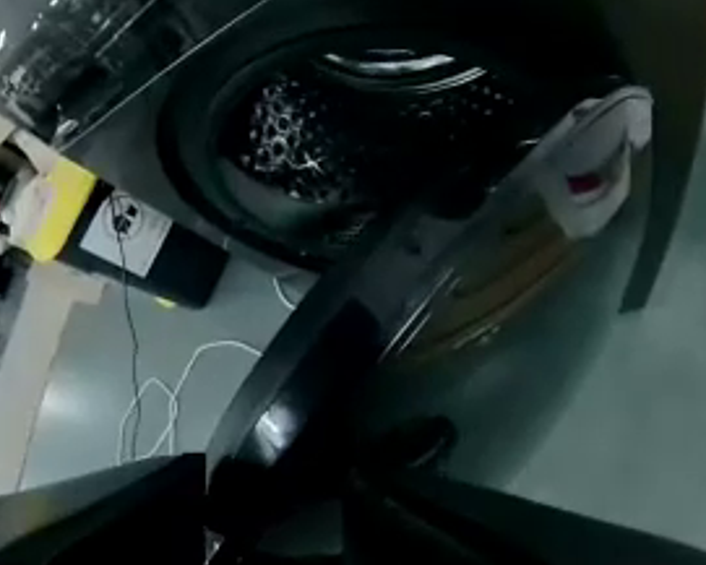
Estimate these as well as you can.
Prompt: Does the gap between the lens and the spot at [183, 92] exceed 20 cm? Write 1 for yes and 0 for no.
Response: 1

Prompt: am i right that the spot at [115, 272] is further from camera than the spot at [40, 316]
Write 1 for yes and 0 for no.
Response: 0

Prompt: What is the distance between the camera and the spot at [623, 454]? Use centimeters. Round it.
Response: I'd say 57 cm.

Prompt: What's the distance from my viewpoint to the spot at [173, 272]? Use centimeters. Round it.
Response: I'd say 109 cm.

